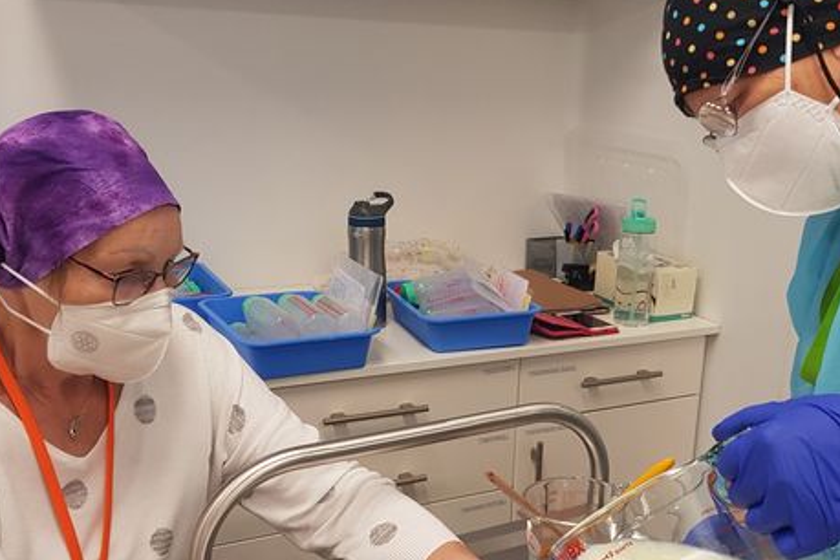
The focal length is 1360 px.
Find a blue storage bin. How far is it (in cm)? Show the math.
Pixel: (288, 350)
Edge pixels: (204, 315), (365, 363)
Size in pixels = sqrt((365 - 204)^2 + (363 - 315)^2) = 168 px
True size: about 22.5 cm
Depth = focal length * true size / size in pixels = 1360 * 22.5 / 168 = 182.1 cm
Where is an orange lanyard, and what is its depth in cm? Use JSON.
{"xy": [55, 487], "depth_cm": 121.6}
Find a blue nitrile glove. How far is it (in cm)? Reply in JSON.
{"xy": [826, 465], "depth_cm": 96.7}
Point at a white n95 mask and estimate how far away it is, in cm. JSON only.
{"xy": [798, 149], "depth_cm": 112.0}
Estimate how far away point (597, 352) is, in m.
2.081
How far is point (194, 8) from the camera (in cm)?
205.7
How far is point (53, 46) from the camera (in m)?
1.973
